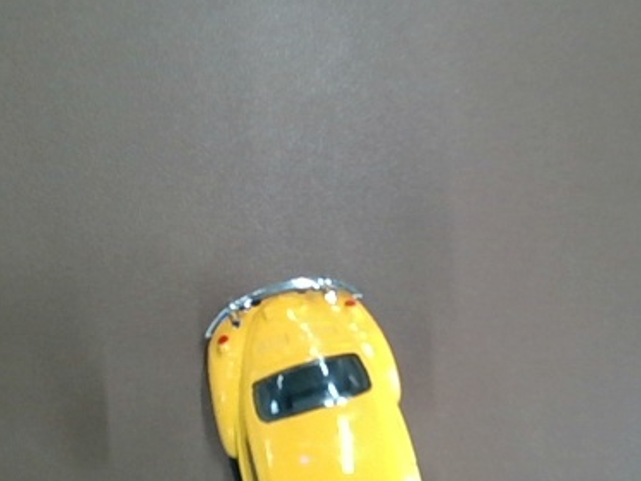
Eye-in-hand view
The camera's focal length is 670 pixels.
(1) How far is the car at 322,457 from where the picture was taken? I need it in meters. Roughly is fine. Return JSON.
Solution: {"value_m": 0.15}
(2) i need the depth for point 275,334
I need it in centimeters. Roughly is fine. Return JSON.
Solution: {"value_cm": 16}
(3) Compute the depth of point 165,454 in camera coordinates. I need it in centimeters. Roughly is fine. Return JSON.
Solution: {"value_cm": 17}
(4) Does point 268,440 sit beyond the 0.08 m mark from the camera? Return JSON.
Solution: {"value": true}
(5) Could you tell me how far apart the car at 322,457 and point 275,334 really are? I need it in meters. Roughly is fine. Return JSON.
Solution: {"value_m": 0.03}
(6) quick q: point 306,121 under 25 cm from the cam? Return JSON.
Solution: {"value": true}
